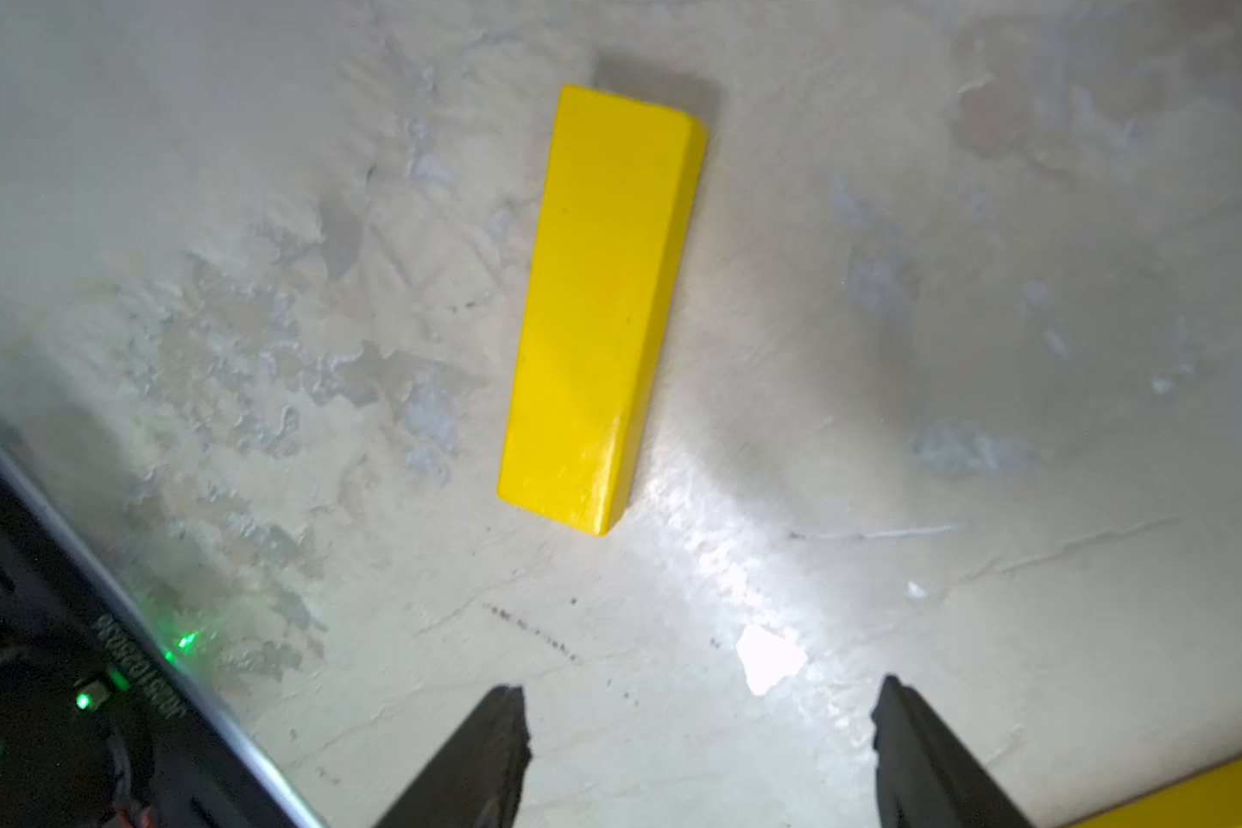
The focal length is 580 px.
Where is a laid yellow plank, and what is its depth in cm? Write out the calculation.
Pixel: (626, 154)
Edge pixels: (545, 516), (637, 102)
Span in the image = sqrt((637 - 545)^2 + (516 - 102)^2) = 424 px
Actual span ≈ 8.9 cm
Distance from the camera = focal length * actual span / span in the image = 580 * 8.9 / 424 = 12.2 cm
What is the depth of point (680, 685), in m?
0.160
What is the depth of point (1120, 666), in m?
0.131
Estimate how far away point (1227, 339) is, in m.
0.115
